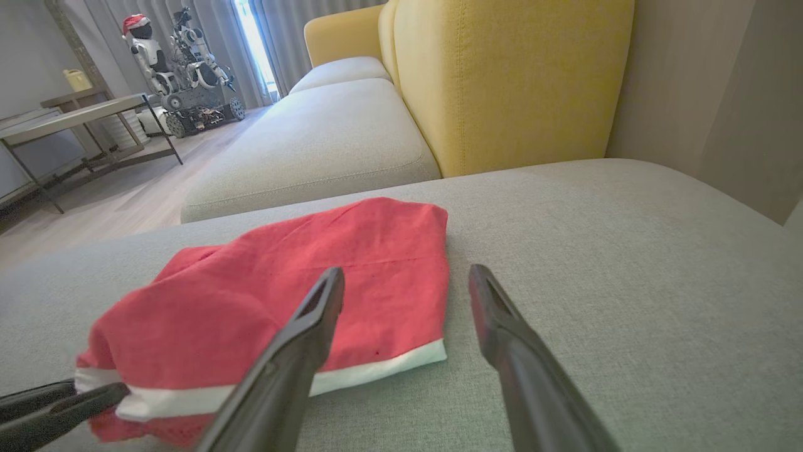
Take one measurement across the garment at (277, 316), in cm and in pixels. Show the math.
Real size: about 24.7 cm
Edge pixels: (76, 384), (446, 260)
Size in the image = sqrt((446 - 76)^2 + (384 - 260)^2) = 390 px
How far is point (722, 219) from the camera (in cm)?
29.2
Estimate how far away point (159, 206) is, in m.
1.563
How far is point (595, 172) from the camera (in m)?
0.409
